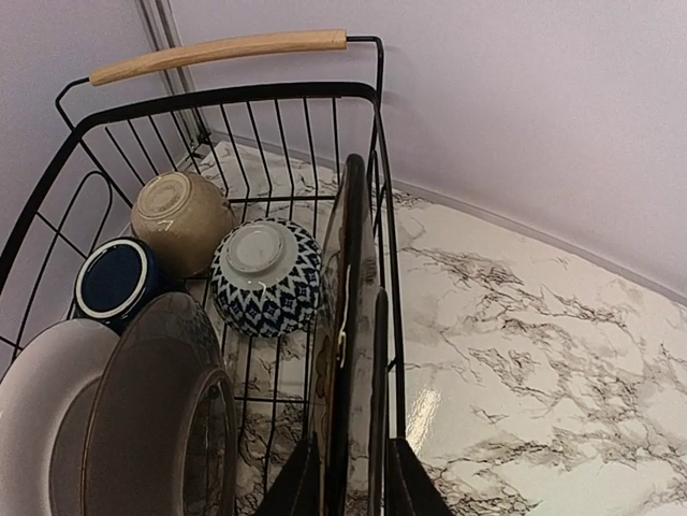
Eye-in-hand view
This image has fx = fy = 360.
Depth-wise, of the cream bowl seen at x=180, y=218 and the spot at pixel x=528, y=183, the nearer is the cream bowl seen at x=180, y=218.
